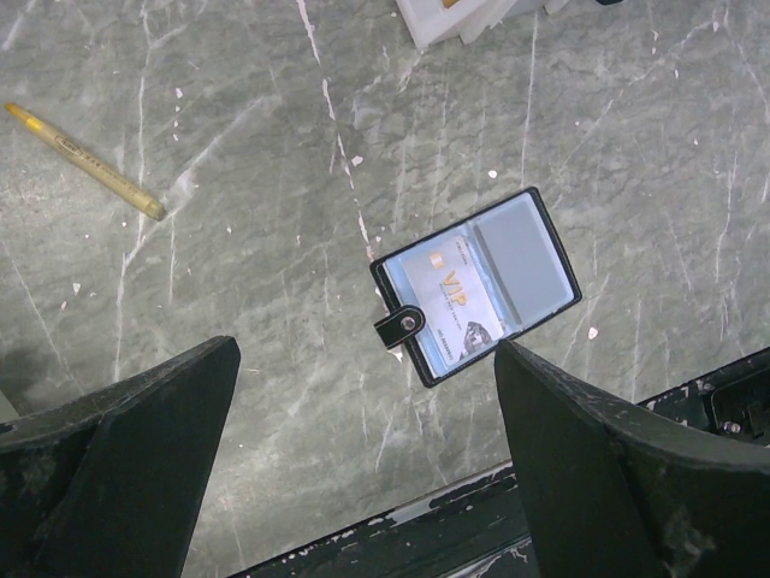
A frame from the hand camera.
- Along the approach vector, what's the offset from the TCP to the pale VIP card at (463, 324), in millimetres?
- 131 mm
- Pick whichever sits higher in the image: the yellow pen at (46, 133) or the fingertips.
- The yellow pen at (46, 133)
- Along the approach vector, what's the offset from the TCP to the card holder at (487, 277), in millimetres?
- 164 mm
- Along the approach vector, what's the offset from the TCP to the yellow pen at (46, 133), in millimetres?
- 176 mm
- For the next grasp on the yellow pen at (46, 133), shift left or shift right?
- Left
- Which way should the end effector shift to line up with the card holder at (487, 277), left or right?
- Right
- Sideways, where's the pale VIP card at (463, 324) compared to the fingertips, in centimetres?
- Right 5.8 cm
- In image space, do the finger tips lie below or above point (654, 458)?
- Above
